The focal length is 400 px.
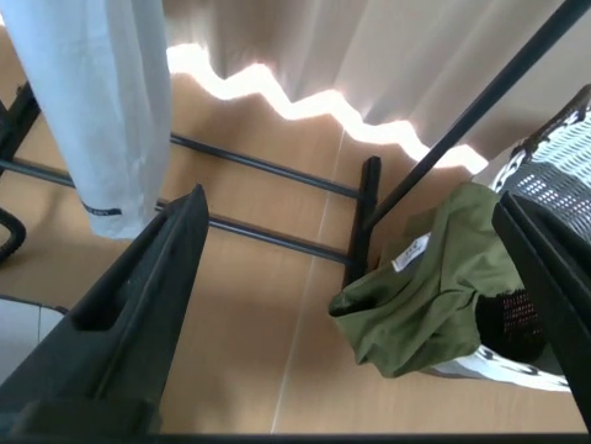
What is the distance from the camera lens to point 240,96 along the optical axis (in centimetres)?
86.8

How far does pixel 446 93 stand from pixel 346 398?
0.642 m

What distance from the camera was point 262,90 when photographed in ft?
2.883

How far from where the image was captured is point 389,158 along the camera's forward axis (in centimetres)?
91.7

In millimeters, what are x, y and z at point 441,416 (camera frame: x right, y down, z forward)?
(289, 383, 756)

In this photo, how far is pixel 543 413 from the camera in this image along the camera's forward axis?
0.802 m

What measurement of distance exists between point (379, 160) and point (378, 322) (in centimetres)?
52.7

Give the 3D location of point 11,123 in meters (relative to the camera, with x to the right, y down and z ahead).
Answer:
(-0.511, -0.177, 0.745)

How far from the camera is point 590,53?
2.192 ft

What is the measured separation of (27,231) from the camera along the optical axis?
0.708 meters

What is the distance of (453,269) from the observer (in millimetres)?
381

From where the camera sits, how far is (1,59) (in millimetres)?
773

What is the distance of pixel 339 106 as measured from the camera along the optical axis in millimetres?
885

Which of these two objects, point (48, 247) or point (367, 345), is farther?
point (48, 247)

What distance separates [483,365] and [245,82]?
2.365 ft

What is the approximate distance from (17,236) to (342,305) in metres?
0.564

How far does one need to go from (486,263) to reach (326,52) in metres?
0.550

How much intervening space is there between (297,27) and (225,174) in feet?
1.012

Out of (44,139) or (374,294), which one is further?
(44,139)

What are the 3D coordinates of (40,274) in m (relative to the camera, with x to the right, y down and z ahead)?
(-0.430, 0.089, 0.695)
